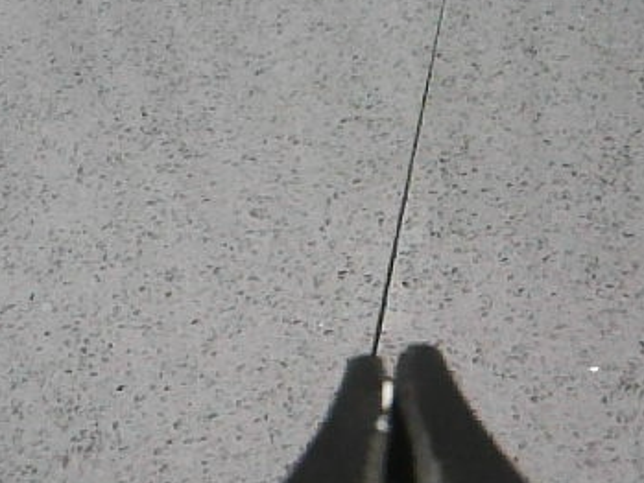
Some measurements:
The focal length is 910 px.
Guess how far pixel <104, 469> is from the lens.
30.0 cm
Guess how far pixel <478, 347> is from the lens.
30.9 cm
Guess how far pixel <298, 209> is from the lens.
35.5 cm
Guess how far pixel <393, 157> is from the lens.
36.5 cm
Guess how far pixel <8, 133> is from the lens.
39.9 cm
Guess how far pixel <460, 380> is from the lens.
30.3 cm
